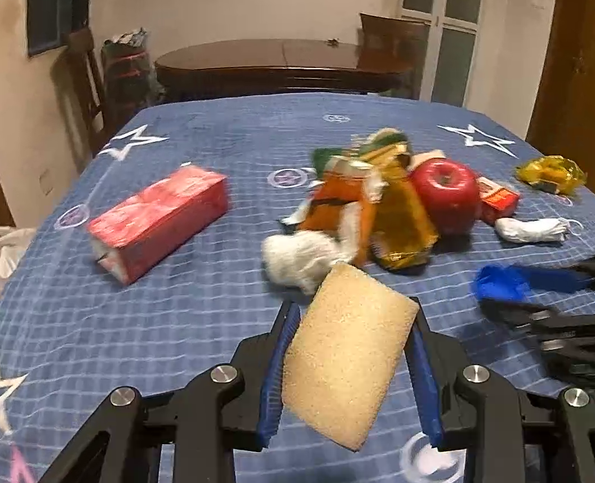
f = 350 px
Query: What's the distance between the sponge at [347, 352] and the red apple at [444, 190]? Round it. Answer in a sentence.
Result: The real-world distance between the sponge at [347, 352] and the red apple at [444, 190] is approximately 9 in.
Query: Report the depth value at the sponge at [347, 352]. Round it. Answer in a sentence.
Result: The photo places the sponge at [347, 352] at a depth of 4 in.
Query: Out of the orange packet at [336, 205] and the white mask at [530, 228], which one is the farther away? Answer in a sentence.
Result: As for the orange packet at [336, 205] and the white mask at [530, 228], the farther away is the white mask.
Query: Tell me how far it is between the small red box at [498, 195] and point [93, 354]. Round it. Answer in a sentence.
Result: The segment joining the small red box at [498, 195] and point [93, 354] has a length of 17 in.
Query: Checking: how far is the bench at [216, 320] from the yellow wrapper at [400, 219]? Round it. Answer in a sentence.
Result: A straight line from the bench at [216, 320] to the yellow wrapper at [400, 219] would be 6 in long.
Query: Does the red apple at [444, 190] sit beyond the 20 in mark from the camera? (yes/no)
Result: No.
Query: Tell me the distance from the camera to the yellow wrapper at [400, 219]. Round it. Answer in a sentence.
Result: The distance from the camera to the yellow wrapper at [400, 219] is 11 in.
